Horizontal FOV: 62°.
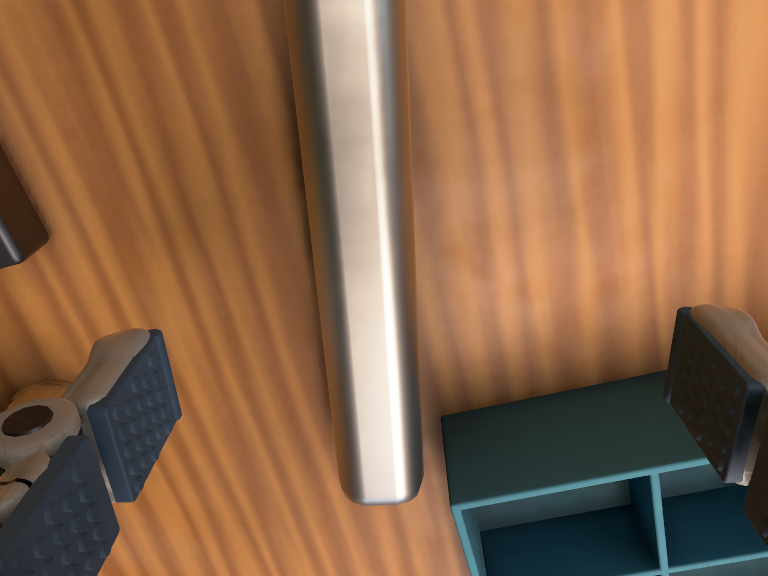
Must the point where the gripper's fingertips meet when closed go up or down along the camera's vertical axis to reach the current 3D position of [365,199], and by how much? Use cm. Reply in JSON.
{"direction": "up", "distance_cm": 3.9}

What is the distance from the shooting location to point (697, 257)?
20.9 cm

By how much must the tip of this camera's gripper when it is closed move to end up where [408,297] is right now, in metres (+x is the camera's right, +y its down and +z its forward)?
(0.000, -0.013, 0.049)

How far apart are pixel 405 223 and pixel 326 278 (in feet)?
0.090

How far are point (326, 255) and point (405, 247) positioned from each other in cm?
2.2

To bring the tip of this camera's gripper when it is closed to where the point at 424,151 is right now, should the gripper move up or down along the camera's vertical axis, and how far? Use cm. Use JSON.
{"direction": "up", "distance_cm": 5.7}

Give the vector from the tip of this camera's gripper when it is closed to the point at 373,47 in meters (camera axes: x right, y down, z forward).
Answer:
(-0.010, -0.073, 0.015)

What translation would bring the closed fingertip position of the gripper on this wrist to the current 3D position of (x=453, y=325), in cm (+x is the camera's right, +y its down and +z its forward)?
(1.7, -0.3, 8.3)

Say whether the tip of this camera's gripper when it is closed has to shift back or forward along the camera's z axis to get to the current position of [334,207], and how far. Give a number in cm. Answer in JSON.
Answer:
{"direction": "forward", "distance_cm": 3.3}

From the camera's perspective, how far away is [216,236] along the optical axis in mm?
208

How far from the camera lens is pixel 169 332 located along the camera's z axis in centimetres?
22.4

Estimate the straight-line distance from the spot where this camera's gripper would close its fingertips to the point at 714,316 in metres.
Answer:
0.059

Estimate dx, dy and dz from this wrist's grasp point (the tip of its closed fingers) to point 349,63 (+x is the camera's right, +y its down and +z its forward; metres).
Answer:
(-0.016, -0.070, 0.016)

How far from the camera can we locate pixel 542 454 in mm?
208

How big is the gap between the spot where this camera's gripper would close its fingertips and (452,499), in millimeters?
81

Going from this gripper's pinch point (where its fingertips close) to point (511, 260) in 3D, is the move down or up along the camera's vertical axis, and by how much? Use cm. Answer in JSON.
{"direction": "up", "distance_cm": 2.5}

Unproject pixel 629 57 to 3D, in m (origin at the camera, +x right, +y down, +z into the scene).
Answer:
(0.069, -0.065, 0.182)

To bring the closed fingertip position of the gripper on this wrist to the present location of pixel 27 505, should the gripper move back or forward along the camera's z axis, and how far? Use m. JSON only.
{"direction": "back", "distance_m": 0.048}

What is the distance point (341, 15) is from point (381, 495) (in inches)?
5.88

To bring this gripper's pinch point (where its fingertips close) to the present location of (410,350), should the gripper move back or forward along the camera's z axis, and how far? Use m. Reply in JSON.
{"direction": "forward", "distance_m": 0.056}
